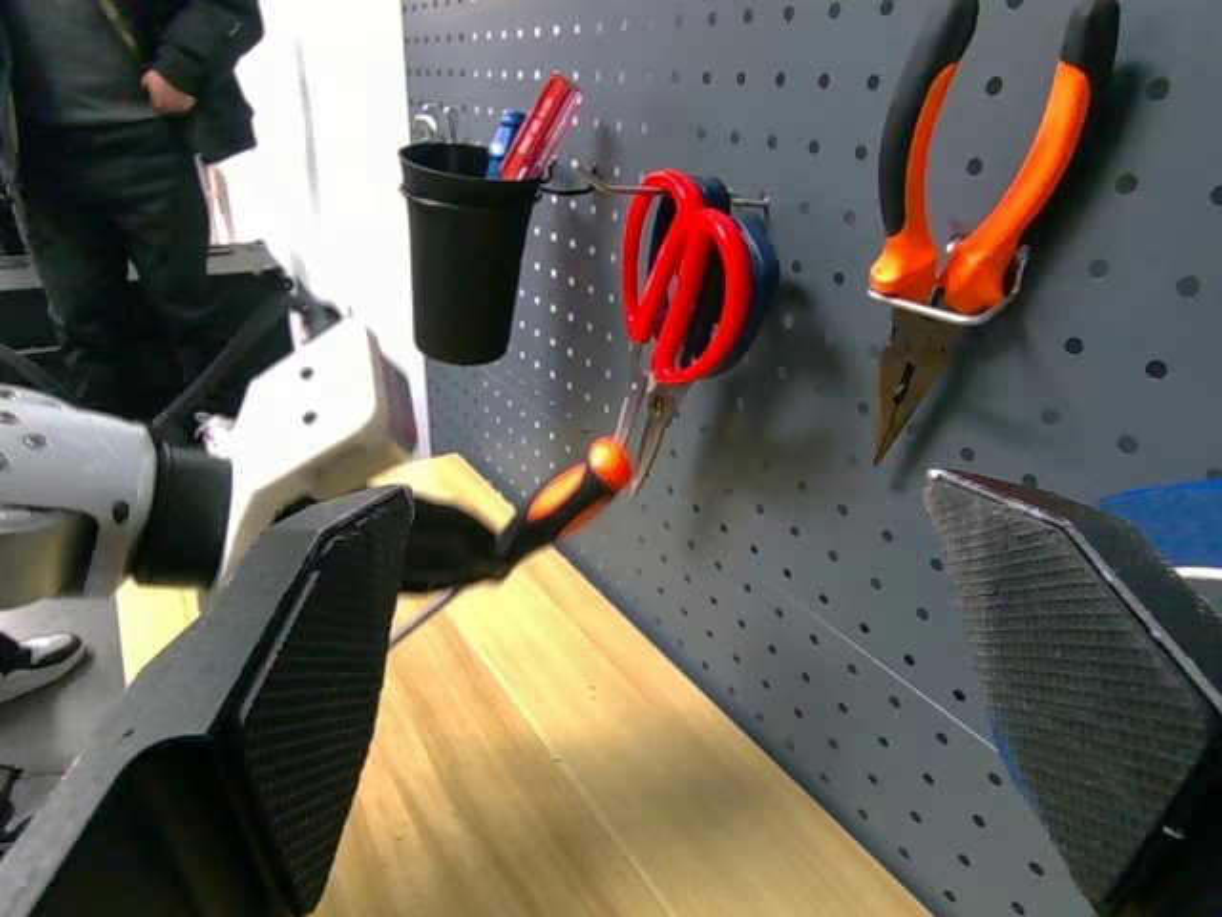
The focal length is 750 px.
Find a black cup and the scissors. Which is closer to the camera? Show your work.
Black cup: at (468, 220), depth ~ 41.8 cm
Scissors: at (707, 323), depth ~ 32.8 cm
Comparison: 32.8 < 41.8
Closer: scissors
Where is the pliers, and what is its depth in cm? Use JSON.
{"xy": [940, 304], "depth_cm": 25.0}
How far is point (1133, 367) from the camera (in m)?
0.226
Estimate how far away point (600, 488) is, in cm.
30.4
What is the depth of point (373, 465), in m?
0.229
